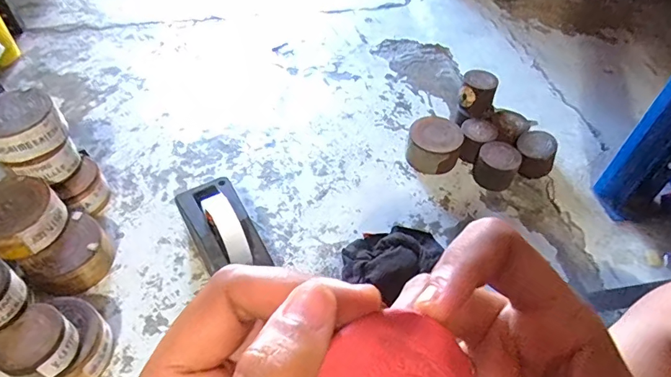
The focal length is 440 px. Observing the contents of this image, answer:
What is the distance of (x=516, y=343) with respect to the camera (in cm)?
16.2

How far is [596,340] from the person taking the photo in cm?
15.3

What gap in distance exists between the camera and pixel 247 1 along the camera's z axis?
46.04 inches

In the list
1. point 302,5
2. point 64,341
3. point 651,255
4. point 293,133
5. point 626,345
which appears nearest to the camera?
point 626,345

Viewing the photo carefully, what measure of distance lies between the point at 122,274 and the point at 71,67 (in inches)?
22.36

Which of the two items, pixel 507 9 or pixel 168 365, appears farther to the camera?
pixel 507 9

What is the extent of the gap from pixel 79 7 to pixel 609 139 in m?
1.215

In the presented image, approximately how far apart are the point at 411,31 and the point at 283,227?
0.641 metres

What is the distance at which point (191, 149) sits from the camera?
2.582ft

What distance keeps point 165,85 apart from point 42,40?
0.348 metres

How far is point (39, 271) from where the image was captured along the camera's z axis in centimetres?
57.1

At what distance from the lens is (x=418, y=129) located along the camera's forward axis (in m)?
0.757

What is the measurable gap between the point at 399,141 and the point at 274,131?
23.3cm

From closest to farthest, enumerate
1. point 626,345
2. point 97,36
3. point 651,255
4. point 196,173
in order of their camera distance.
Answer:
point 626,345 < point 651,255 < point 196,173 < point 97,36

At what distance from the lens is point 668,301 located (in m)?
0.372

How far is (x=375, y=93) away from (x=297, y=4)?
0.451 metres

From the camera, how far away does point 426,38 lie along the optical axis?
104.7 centimetres

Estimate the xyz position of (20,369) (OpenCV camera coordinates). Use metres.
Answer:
(-0.316, 0.182, 0.446)

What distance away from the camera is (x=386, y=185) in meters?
0.741

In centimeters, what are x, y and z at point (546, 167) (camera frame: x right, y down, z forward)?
(34.1, -3.5, 71.9)

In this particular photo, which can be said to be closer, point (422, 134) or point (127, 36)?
point (422, 134)

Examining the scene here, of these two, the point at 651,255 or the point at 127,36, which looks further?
the point at 127,36

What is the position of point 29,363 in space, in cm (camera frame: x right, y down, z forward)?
(-30.5, 17.4, 44.3)
